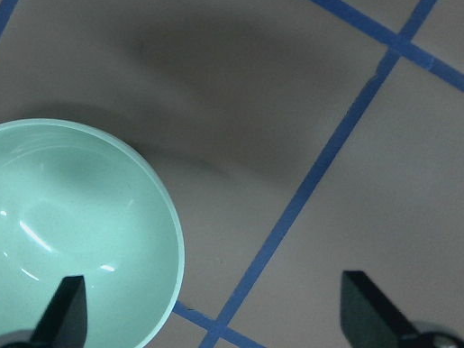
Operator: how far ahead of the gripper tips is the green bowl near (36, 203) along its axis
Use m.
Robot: Approx. 0.118 m.
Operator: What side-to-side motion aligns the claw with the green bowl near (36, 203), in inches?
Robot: 4.2 in to the left.
